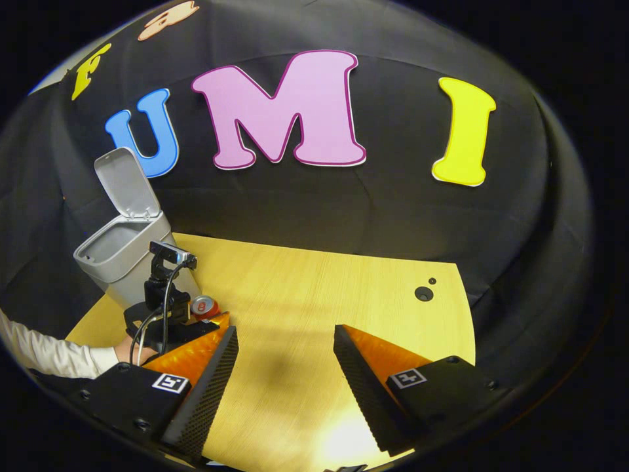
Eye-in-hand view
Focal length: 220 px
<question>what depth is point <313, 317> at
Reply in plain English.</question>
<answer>About 0.473 m.</answer>
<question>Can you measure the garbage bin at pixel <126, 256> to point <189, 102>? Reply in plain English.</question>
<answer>I get 0.443 m.</answer>
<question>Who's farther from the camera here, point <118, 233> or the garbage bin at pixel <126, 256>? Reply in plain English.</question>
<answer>The more distant is point <118, 233>.</answer>
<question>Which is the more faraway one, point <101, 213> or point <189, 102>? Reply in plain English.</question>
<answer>Point <101, 213> is more distant.</answer>
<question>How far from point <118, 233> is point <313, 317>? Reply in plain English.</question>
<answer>The distance is about 0.581 m.</answer>
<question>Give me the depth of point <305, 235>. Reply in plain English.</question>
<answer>Looks like 0.618 m.</answer>
